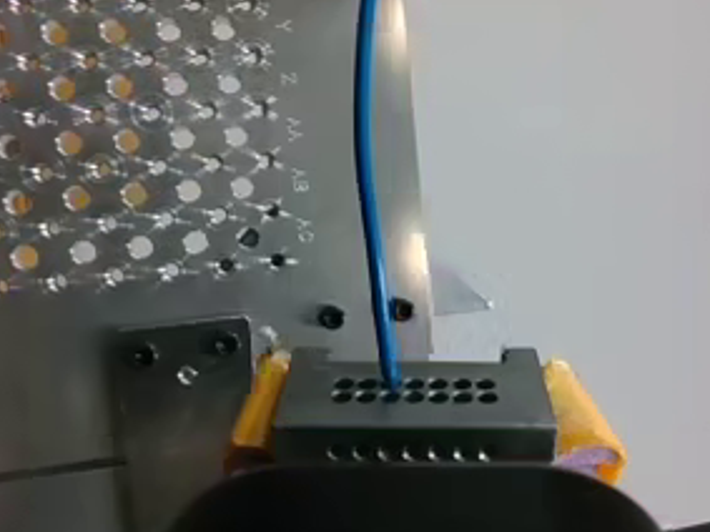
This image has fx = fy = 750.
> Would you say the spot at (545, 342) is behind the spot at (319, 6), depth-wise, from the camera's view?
yes
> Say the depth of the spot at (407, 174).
31.0 centimetres
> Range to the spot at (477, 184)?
34.7 centimetres
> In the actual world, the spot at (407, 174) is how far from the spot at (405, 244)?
2.9 centimetres
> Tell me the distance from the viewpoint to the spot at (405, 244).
31.2 centimetres
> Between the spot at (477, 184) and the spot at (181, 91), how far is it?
13.6 centimetres
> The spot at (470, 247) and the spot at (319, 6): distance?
12.5 centimetres
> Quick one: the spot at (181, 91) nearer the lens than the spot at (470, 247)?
yes
